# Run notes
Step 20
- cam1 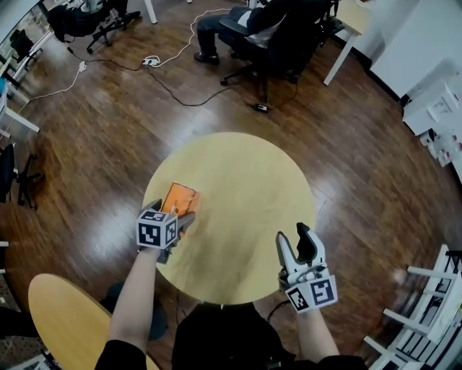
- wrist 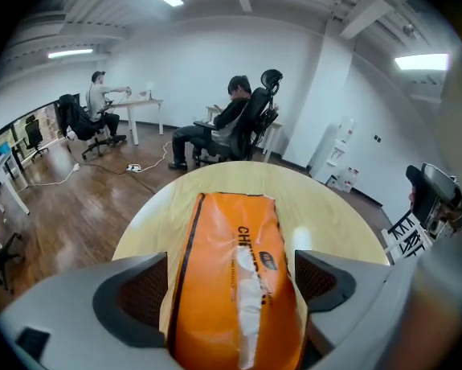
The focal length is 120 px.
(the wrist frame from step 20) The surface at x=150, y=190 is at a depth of 1.20m.
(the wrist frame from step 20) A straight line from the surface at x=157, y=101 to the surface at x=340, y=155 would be 3.86m long.
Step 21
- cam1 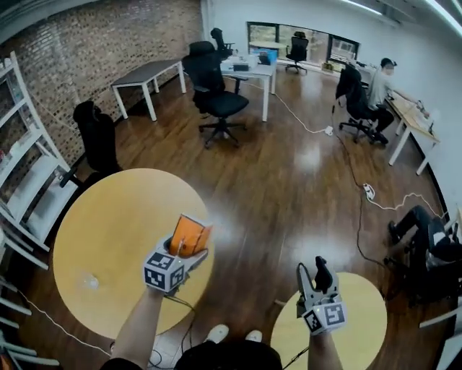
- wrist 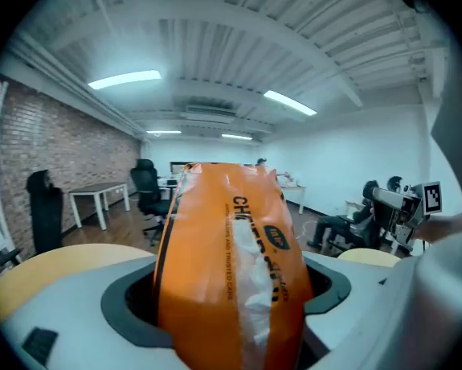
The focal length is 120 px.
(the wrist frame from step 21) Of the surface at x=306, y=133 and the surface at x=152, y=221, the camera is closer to the surface at x=152, y=221.
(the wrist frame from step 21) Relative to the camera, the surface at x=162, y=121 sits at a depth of 4.02m.
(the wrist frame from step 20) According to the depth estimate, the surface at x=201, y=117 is 2.76m from the camera.
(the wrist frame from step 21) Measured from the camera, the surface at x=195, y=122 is 4.70m away.
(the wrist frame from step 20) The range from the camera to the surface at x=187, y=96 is 2.51m.
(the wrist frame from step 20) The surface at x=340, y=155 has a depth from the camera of 1.87m.
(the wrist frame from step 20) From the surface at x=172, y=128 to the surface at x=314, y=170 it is 3.72m.
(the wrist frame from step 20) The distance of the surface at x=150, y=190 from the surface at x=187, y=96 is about 2.55m.
